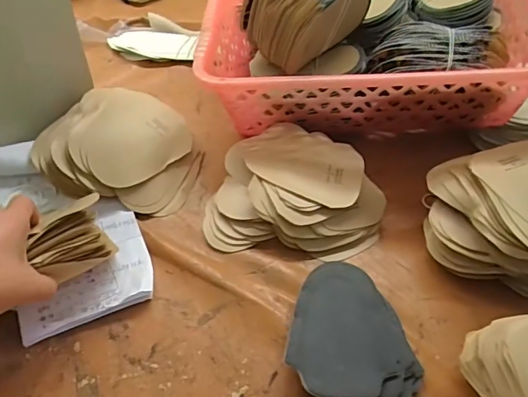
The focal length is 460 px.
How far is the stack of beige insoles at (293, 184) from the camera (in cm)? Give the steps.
Edges: (206, 205), (385, 205)
Actual size ≈ 21.4 cm
Size in the image = 385 - 206 = 179 px
Depth = focal length × actual size / size in the image = 460 × 21.4 / 179 = 55.0 cm
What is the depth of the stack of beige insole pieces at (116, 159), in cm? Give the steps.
Edges: (39, 135), (197, 176)
Actual size ≈ 20.0 cm
Size in the image = √((197 - 39)² + (176 - 135)²) = 163 px
Depth = focal length × actual size / size in the image = 460 × 20.0 / 163 = 56.4 cm
